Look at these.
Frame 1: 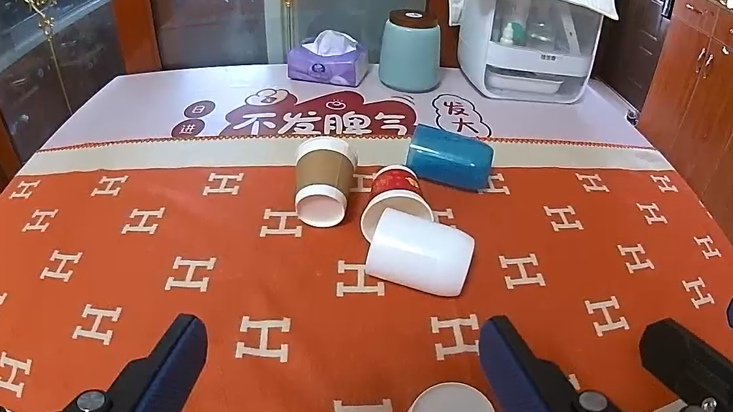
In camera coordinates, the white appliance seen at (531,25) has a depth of 62.2 centimetres.
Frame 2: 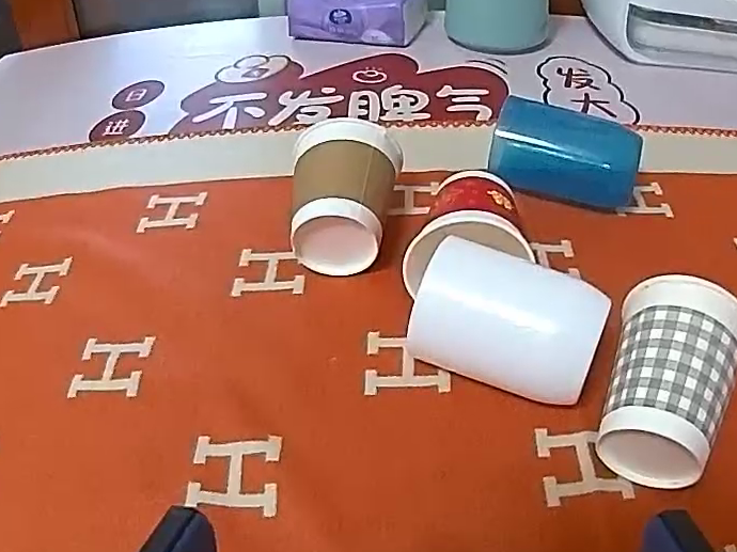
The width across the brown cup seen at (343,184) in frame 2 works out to 6.2 centimetres.
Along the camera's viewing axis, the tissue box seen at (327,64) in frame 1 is 70.7 centimetres out.
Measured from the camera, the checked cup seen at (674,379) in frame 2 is 28.4 centimetres away.
